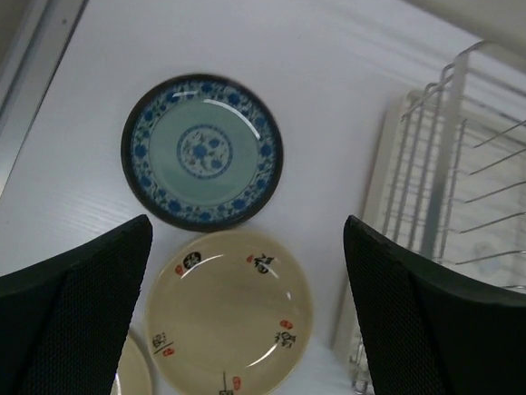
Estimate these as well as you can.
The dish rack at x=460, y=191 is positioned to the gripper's right.
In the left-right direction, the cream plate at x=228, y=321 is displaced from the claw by twenty-three millimetres to the left.
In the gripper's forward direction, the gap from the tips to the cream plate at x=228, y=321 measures twenty-five millimetres.
